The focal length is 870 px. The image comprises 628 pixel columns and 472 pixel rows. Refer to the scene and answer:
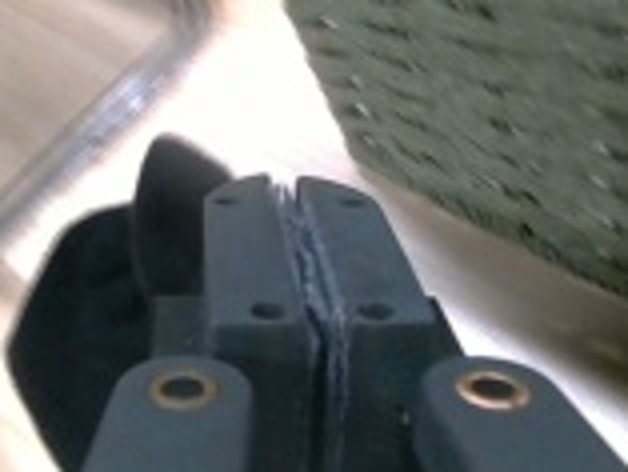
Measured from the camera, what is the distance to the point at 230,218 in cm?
10.0

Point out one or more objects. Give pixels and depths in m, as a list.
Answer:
- black fabric (82, 298): 0.258 m

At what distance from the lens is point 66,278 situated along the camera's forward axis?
0.265 m

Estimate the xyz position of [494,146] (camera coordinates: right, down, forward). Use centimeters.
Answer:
(3.9, -2.0, 19.9)

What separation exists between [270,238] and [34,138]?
252 mm

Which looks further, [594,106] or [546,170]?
[546,170]

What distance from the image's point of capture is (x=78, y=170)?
0.301 meters

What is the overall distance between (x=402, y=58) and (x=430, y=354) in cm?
12.8

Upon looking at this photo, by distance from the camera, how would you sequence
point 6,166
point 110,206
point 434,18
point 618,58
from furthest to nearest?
point 6,166
point 110,206
point 434,18
point 618,58

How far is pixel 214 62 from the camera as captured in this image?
12.23 inches

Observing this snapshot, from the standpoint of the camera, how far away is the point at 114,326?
0.248 metres

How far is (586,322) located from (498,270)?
25 mm

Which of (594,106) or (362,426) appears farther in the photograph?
(594,106)

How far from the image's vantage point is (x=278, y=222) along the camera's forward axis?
0.101 metres

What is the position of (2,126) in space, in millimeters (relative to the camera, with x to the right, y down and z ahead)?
(-125, -44, 333)

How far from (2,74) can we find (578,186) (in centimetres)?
25.8

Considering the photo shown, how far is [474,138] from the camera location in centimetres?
20.2

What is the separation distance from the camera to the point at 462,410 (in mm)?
72
